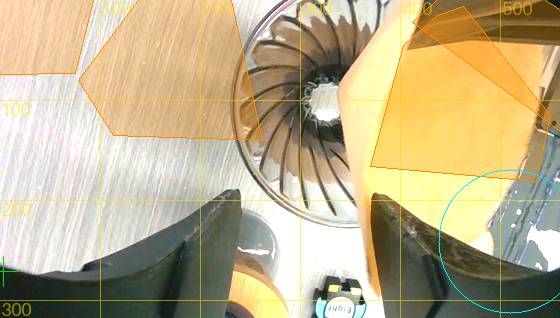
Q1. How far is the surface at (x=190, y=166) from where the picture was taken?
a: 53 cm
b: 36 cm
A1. b

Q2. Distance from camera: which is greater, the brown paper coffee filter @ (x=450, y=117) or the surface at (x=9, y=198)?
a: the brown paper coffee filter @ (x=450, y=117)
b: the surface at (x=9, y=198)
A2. b

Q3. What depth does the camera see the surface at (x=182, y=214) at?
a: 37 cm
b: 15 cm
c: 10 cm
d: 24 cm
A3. a

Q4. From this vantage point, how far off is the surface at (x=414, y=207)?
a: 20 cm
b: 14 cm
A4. b

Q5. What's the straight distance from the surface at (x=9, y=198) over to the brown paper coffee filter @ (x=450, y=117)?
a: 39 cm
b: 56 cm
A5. a

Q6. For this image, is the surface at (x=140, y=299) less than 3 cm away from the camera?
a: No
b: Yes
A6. a

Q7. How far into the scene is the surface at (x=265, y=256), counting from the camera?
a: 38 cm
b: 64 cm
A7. a

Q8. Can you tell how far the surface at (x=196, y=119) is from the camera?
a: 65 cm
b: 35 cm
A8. b

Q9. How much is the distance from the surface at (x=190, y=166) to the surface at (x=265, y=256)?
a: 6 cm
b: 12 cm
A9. b

